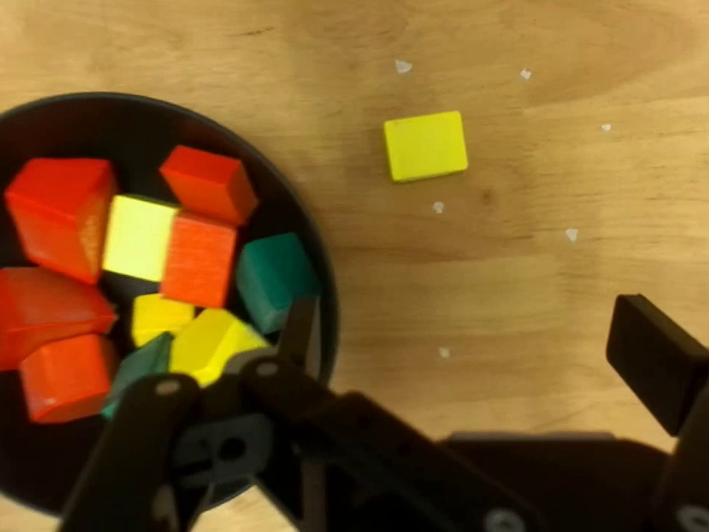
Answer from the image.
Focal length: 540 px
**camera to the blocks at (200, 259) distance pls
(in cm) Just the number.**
23.3

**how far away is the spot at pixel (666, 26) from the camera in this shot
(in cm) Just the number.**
27.8

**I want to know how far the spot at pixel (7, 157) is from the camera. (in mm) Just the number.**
218

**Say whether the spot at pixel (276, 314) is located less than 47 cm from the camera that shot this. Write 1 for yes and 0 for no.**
1

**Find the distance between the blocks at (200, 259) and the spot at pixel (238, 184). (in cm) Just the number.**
3.6

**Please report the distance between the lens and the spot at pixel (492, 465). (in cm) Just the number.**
8.7

